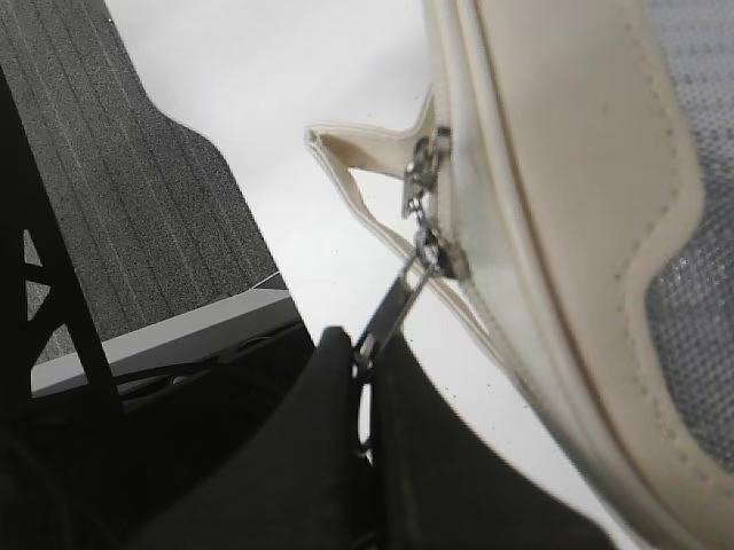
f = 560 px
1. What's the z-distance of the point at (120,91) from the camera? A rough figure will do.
Approximately 123 centimetres.
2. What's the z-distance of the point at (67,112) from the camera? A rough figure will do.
Approximately 128 centimetres.
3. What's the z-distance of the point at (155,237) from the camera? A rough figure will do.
Approximately 115 centimetres.
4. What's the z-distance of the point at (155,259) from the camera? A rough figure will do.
Approximately 115 centimetres.
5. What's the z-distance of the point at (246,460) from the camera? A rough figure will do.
Approximately 7 centimetres.
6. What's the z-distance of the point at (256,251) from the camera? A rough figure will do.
Approximately 107 centimetres.
